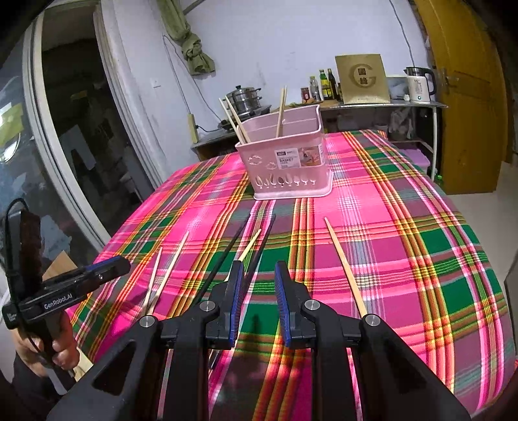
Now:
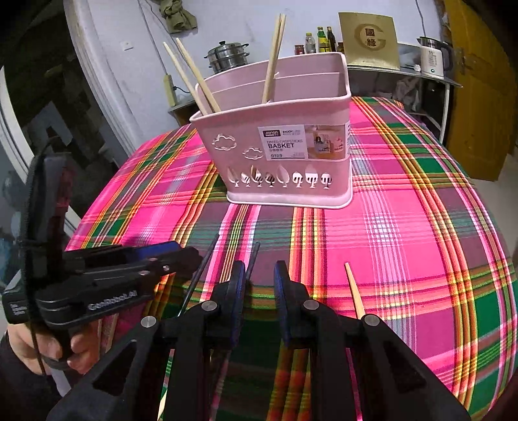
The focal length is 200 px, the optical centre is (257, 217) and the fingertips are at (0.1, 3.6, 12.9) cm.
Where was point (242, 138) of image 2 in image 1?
[265, 157]
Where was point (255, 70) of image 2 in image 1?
[271, 118]
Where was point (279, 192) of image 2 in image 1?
[286, 189]
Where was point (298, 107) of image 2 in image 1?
[294, 138]
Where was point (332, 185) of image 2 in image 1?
[316, 182]
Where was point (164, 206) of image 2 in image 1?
[208, 206]
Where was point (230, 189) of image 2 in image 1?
[257, 191]
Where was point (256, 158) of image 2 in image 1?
[273, 168]
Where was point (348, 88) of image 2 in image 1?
[321, 126]
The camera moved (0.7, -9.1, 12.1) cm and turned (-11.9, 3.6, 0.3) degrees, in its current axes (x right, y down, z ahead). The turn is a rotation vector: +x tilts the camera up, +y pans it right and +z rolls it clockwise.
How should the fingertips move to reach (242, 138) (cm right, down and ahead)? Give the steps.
Match in image 1: (265, 157)
Lens distortion: small
With the camera's turn undone = (265, 157) rotated by (11.9, -3.6, -0.3) degrees = (252, 108)
Shift in y = 108 − 138 = -30 px
Pixels from centre = 108 − 217 = -109 px
Depth = (focal length × move down − pixels from centre × move ahead) ÷ shift = (200 × (-9.1) − (-109) × 12.1) ÷ (-30) = (-1820 − (-1318.9)) ÷ (-30) = -501.1 ÷ (-30) = 16.7 cm
Right of the camera ≈ -1.4 cm
Down from the camera ≈ -7.0 cm
Offset = (right, down, depth) − fingertips = (-1.4, -7.0, 16.7) − (0.1, 3.6, 12.9) = (-1.5, -10.6, 3.8) cm
If I closed now, would that point be between the fingertips? no
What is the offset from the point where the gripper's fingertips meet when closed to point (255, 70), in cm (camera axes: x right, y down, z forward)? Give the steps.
Match in image 1: (271, 118)
Lens distortion: too large to triangulate
Depth ≈ 18.4 cm
Right of the camera ≈ -0.3 cm
Down from the camera ≈ -16.9 cm
Offset = (right, down, depth) − fingertips = (-0.3, -16.9, 18.4) − (0.1, 3.6, 12.9) = (-0.4, -20.5, 5.5) cm
If I closed now, would that point be between the fingertips? no
